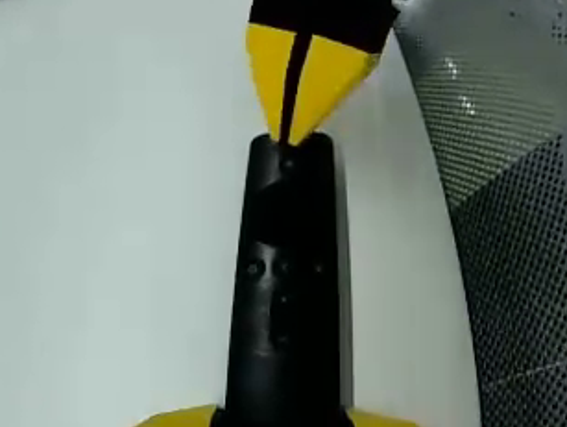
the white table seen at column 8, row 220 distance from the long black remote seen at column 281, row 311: 15 cm
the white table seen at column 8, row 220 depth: 17 cm
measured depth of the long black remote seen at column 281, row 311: 12 cm
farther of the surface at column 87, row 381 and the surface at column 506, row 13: the surface at column 506, row 13
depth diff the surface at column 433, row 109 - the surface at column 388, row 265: 7 cm
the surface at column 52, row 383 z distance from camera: 13 cm
